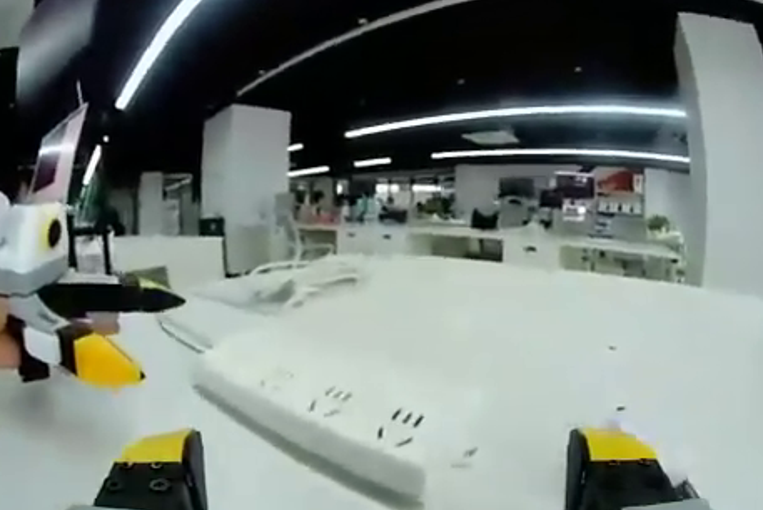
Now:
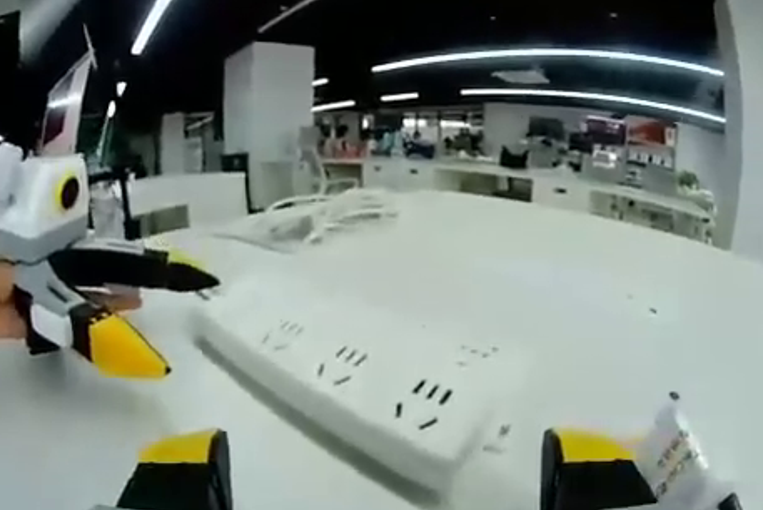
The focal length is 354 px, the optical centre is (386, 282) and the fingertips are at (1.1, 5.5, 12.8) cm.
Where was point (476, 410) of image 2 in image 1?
[445, 433]
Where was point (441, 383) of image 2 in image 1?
[414, 410]
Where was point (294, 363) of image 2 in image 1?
[287, 401]
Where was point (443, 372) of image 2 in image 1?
[416, 402]
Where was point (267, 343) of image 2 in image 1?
[264, 388]
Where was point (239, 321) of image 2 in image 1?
[233, 370]
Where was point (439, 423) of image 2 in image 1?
[413, 442]
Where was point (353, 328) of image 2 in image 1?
[335, 370]
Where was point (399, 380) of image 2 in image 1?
[380, 410]
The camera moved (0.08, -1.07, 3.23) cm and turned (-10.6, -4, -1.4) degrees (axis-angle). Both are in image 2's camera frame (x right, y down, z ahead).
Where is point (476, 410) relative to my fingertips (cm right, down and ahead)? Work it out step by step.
In image 1: (445, 433)
Lens distortion: small
Without the rotation = (445, 433) rotated by (10.6, 4, 1.4) degrees = (464, 364)
Shift in y = 364 - 410 = -46 px
Pixels from centre = 364 - 282 = 82 px
Depth = (focal length * move down - pixels from centre * move ahead) / shift = (354 * (-1.07) - 82 * 3.23) / (-46) = (-378.78 - 264.86) / (-46) = -643.64 / (-46) = 14.0 cm
Right of the camera ~ 3.8 cm
Down from the camera ~ 5.4 cm
Offset = (right, down, depth) - fingertips = (3.8, 5.4, 14.0) - (1.1, 5.5, 12.8) = (2.7, -0.1, 1.2) cm
Between the fingers? maybe
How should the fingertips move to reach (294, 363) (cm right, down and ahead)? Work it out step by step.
In image 1: (287, 401)
Lens distortion: too large to triangulate
Estimated depth ~ 17.0 cm
Right of the camera ~ -4.6 cm
Down from the camera ~ 4.1 cm
Offset = (right, down, depth) - fingertips = (-4.6, 4.1, 17.0) - (1.1, 5.5, 12.8) = (-5.7, -1.4, 4.2) cm
Between the fingers? no
